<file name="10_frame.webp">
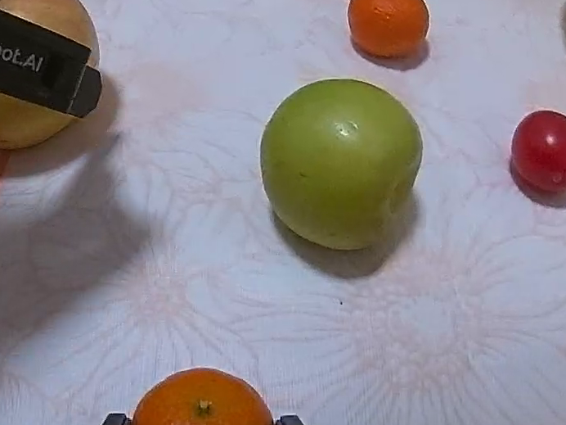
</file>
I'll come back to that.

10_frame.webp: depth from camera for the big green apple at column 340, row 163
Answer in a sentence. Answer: Its depth is about 167 mm.
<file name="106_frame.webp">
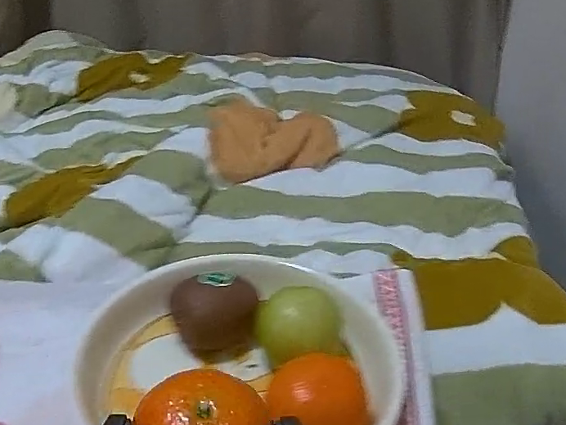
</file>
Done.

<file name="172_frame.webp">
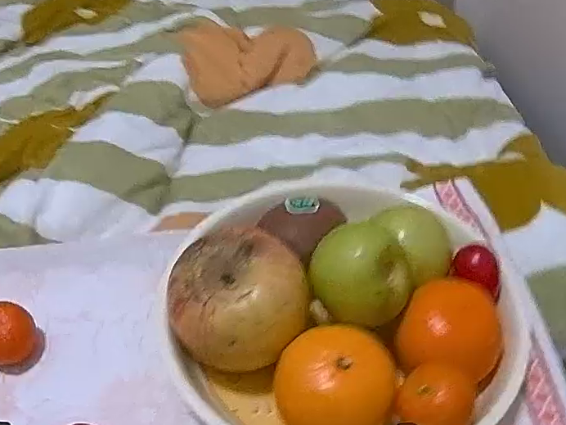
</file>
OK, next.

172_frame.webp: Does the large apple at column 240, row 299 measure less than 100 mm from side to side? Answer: yes
